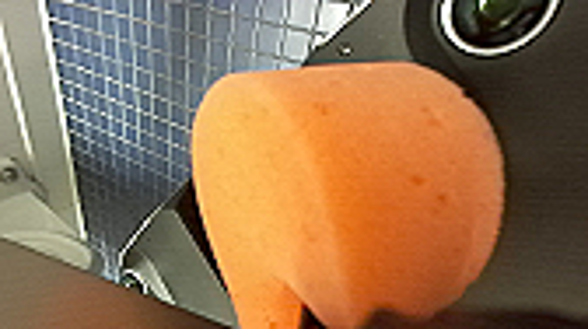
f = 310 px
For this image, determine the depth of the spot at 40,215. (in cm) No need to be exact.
approx. 82 cm
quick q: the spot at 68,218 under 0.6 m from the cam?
no
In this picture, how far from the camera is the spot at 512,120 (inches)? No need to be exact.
approx. 7 in
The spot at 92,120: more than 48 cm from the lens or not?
yes
